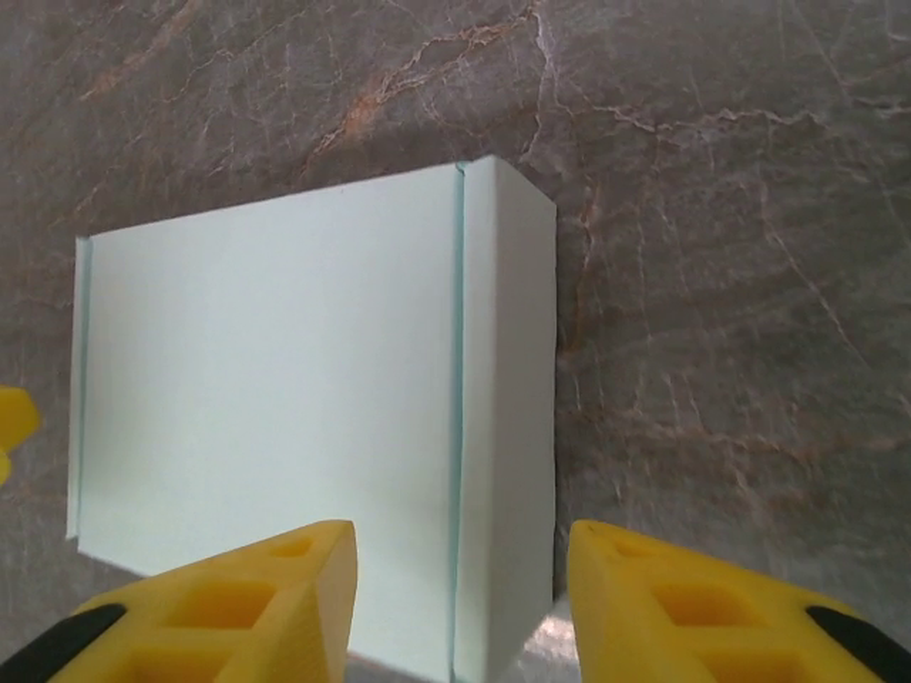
### What lateral correction lines the TCP up with the paper box located at column 302, row 359? No need to be exact.
left by 4 cm

### Estimate how much forward motion is left before the fingertips come level with the paper box located at column 302, row 359. No need to be exact.
5 cm

